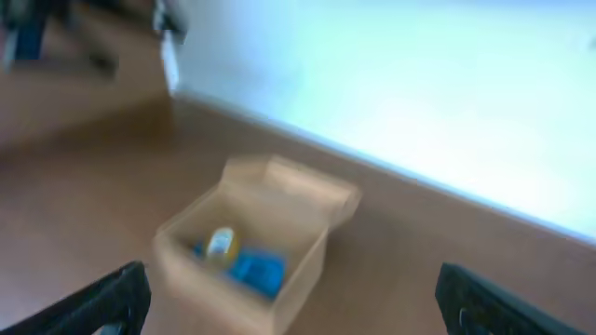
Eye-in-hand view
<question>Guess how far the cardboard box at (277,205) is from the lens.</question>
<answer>Estimated at 446 mm.</answer>
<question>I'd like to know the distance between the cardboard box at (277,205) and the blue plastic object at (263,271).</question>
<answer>Estimated: 95 mm.</answer>
